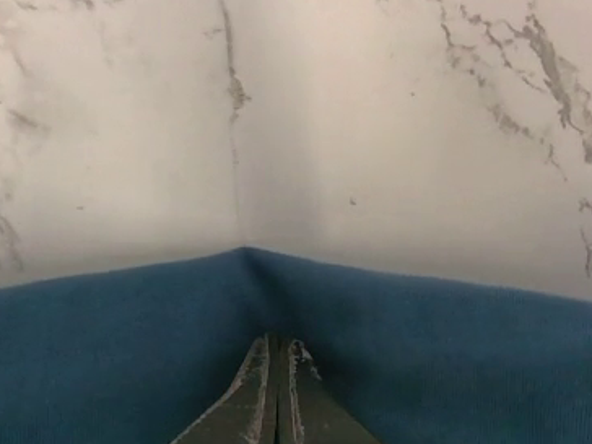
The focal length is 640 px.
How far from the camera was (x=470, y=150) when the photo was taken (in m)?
0.156

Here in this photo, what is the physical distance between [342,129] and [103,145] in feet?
0.191

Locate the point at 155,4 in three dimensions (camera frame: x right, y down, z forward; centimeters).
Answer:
(-3.4, -5.2, 15.6)

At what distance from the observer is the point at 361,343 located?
0.435ft

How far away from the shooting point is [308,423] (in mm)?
92

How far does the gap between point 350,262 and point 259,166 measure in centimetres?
3.2

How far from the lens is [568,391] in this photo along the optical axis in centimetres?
12.2

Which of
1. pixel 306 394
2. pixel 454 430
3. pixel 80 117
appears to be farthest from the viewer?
pixel 80 117

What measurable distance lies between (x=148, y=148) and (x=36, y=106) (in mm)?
29

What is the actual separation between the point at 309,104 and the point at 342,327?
5.5cm

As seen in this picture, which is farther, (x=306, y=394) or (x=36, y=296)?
(x=36, y=296)

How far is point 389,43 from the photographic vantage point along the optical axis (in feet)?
0.513

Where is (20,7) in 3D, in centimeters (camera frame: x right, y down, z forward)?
(-6.7, -5.2, 15.6)

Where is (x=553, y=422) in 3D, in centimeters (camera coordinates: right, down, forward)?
(5.0, 3.9, 12.1)

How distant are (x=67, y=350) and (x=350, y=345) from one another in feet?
0.198

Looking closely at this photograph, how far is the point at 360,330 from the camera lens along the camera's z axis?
13.3 cm

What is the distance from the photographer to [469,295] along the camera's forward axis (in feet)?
0.437

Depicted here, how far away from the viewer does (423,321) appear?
0.131 meters

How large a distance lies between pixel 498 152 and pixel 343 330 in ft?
0.197

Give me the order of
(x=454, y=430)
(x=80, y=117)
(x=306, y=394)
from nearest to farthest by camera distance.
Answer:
(x=306, y=394) → (x=454, y=430) → (x=80, y=117)

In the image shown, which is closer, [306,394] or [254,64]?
[306,394]

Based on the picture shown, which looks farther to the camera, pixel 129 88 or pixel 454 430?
pixel 129 88

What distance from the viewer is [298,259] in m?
0.145
